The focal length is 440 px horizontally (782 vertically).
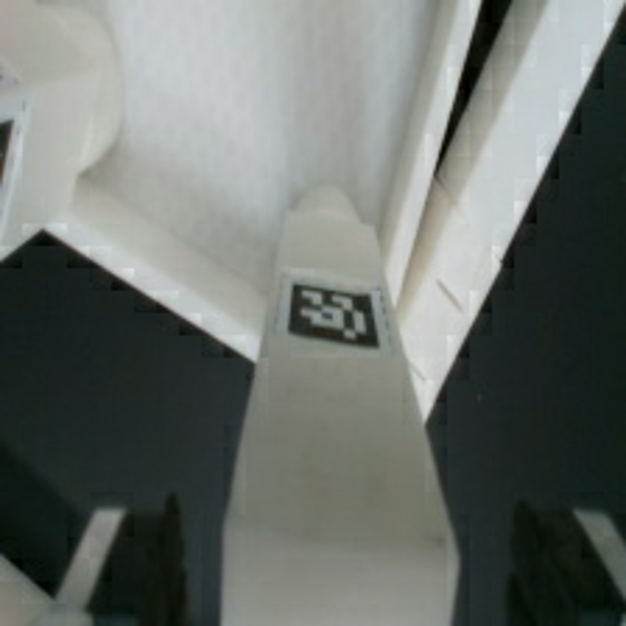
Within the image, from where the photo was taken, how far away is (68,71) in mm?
134

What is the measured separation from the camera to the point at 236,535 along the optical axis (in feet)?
0.202

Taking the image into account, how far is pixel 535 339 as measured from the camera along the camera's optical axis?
0.628ft

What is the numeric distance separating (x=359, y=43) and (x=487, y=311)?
84mm

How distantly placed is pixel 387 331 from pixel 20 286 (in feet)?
0.552

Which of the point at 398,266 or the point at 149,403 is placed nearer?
the point at 398,266

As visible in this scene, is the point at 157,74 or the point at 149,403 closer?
the point at 157,74

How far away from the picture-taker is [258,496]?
66 mm

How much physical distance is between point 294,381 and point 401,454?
0.075 ft

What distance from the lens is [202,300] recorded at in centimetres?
16.5

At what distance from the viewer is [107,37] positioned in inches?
6.56

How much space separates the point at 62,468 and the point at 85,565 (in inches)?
6.30

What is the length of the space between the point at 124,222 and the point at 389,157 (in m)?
0.106

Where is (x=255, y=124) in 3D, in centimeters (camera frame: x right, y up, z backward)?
(-2.4, 4.1, -17.5)

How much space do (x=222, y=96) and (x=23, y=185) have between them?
72 millimetres

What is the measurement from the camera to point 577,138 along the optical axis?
17.4cm

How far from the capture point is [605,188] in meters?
0.178

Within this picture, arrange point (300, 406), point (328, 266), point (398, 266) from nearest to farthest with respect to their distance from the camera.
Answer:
point (300, 406) → point (328, 266) → point (398, 266)

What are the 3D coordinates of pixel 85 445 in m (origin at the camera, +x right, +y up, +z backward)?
(-0.108, -0.036, -0.206)

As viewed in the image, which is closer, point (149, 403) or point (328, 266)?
point (328, 266)

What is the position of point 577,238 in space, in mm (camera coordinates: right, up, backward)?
(107, 16, -182)

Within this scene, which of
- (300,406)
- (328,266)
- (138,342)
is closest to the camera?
(300,406)

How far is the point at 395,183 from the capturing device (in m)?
0.174
